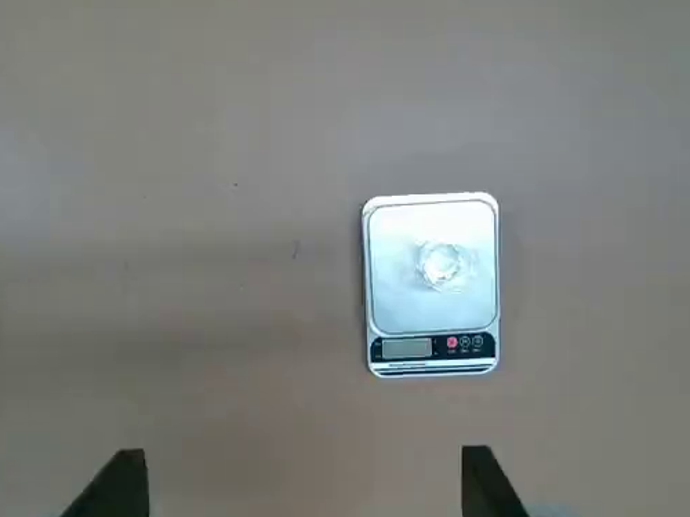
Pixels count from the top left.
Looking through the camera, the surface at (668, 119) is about 58.1 cm away.
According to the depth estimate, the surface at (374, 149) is 58.5 cm from the camera.
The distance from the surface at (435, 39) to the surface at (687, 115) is 28.6 cm.
